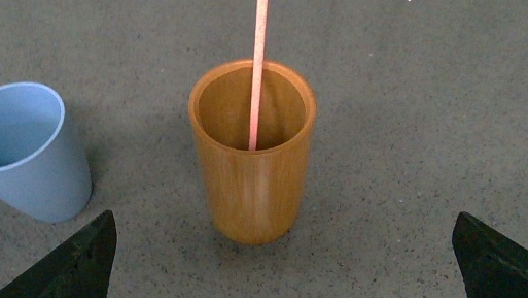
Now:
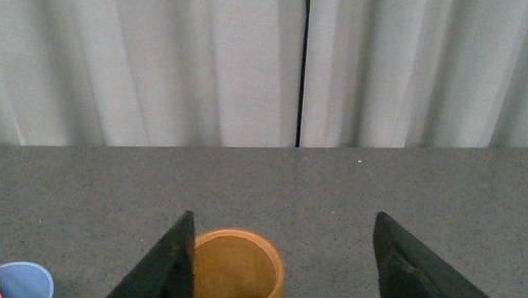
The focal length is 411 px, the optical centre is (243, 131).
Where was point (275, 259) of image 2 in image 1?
[306, 97]
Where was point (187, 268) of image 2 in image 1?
on the gripper
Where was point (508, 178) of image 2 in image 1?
out of view
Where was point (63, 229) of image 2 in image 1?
[79, 54]
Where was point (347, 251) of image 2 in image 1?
[382, 96]
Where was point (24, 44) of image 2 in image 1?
out of view
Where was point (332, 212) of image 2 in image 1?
[371, 55]
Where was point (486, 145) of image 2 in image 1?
out of view
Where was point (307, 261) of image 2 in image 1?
[336, 103]
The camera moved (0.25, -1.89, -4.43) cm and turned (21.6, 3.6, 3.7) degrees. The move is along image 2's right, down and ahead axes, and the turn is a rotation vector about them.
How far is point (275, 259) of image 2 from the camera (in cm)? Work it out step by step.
In image 1: (306, 97)
Lens distortion: small
Corrected for the turn = (306, 97) rotated by (-21.6, -3.6, -3.7) degrees = (284, 252)
Disparity in x = 284 − 275 = 9 px, too small to triangulate
Depth ≈ 29.2 cm
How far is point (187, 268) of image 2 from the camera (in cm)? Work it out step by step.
In image 1: it moves with the camera, so can't triangulate
Depth ≈ 9.3 cm
